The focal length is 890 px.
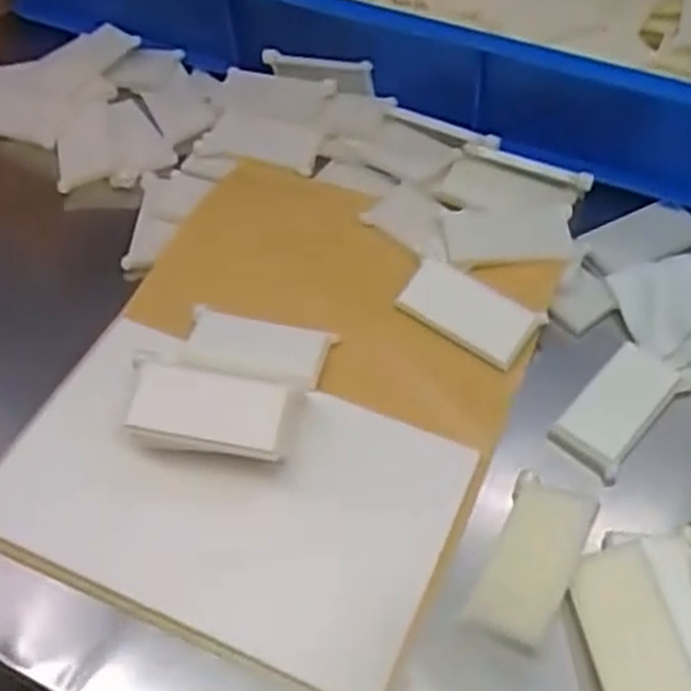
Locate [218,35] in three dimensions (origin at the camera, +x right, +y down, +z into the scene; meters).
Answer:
(-0.088, -0.213, 0.597)

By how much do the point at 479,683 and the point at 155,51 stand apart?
46.9cm

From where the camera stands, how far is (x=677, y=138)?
50.5cm

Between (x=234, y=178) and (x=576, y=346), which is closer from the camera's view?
(x=576, y=346)

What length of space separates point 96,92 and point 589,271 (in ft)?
1.161

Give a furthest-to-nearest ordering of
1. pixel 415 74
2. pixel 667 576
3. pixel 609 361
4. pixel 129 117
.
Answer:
pixel 129 117 → pixel 415 74 → pixel 609 361 → pixel 667 576

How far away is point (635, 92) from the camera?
1.550 ft

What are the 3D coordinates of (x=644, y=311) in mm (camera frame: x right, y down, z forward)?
(162, -19, 480)

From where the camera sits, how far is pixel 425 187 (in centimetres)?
53.7

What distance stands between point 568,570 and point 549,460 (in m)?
0.061

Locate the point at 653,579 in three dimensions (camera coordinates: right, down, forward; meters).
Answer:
(0.129, 0.097, 0.382)

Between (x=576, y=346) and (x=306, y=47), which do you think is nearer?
(x=576, y=346)

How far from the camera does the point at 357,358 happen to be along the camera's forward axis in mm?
477

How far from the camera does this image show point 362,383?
477mm

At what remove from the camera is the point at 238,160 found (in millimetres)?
566

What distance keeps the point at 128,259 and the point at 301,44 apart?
0.183 meters

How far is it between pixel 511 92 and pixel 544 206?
7.1 centimetres

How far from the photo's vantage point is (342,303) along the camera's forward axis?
48.2 cm

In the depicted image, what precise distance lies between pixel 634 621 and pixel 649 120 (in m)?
0.275

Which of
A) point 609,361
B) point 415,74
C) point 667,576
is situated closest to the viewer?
point 667,576

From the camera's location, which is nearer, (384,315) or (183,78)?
(384,315)

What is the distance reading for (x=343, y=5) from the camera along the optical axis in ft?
1.748

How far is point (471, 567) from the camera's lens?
403 millimetres
